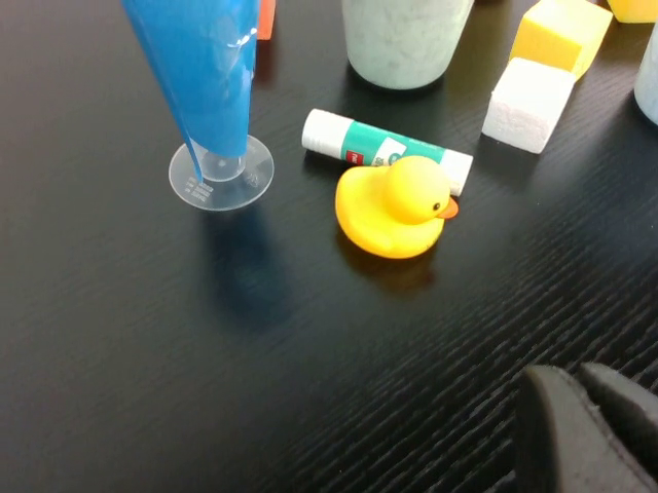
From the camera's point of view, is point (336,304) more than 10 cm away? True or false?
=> true
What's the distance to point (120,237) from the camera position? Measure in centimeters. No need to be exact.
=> Somewhere near 29 cm.
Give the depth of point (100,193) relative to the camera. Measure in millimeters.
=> I'd estimate 307 mm.
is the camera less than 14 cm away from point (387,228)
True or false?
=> false
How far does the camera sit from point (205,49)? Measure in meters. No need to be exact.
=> Somewhere near 0.23 m.
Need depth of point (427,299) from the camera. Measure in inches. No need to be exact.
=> 11 in or so.
